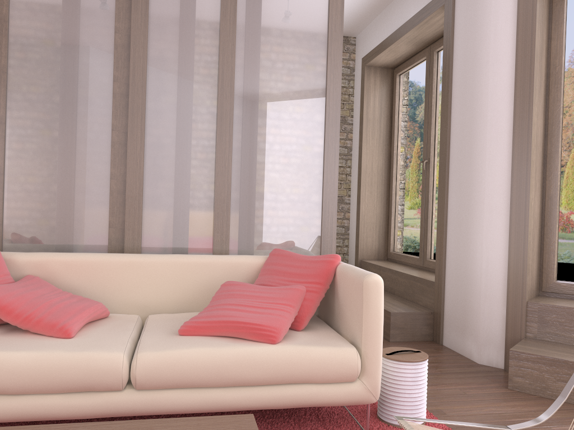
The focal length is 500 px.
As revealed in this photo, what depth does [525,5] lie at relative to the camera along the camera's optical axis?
130 inches

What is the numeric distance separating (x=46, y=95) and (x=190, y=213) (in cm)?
111

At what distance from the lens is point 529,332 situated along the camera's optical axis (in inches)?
129

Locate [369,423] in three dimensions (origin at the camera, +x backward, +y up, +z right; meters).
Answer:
(-2.40, -1.01, 0.40)

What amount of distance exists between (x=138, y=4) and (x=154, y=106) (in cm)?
63

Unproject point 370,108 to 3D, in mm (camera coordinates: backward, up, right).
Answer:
(-5839, 1248, 984)

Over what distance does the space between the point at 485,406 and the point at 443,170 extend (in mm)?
1912

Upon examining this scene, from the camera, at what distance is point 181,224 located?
3.12m

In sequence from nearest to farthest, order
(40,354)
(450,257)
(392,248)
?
(40,354), (450,257), (392,248)

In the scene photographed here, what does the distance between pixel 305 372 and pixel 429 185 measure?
3.24 m

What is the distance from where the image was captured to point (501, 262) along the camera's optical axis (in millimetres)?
3398

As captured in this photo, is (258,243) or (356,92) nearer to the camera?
(258,243)

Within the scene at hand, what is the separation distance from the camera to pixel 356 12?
5462 mm

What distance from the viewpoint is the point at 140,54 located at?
9.99 ft

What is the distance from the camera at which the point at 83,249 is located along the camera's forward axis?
3046mm

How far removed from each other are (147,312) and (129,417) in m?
0.59

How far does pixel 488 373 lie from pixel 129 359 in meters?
2.36

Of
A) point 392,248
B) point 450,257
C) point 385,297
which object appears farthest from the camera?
point 392,248

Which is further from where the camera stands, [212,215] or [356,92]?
[356,92]

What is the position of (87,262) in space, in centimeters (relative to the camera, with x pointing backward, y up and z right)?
(-272, -26, -109)

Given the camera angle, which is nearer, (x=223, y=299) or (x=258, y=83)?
(x=223, y=299)

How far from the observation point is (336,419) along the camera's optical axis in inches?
95.4

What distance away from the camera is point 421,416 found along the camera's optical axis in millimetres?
2398
